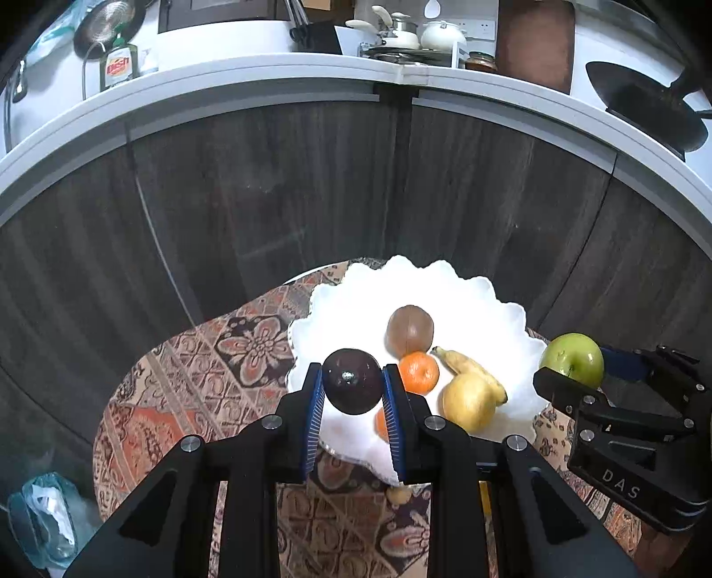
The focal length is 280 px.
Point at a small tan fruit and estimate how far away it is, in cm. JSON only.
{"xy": [469, 402], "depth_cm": 22.4}
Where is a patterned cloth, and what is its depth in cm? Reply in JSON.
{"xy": [213, 369], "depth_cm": 29.8}
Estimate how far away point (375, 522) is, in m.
0.190
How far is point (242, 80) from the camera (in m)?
0.229
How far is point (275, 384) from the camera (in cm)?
29.3
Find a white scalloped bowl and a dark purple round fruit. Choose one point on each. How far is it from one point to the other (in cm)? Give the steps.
White scalloped bowl: pixel (502, 307), depth ~ 31.5 cm
Dark purple round fruit: pixel (353, 381), depth ~ 10.8 cm
Difference in the image plane ~ 19.4 cm
Depth difference = 31.5 - 10.8 = 20.7 cm
Total distance = sqrt(difference in the image plane**2 + depth difference**2) = sqrt(19.4**2 + 20.7**2) = 28.4 cm
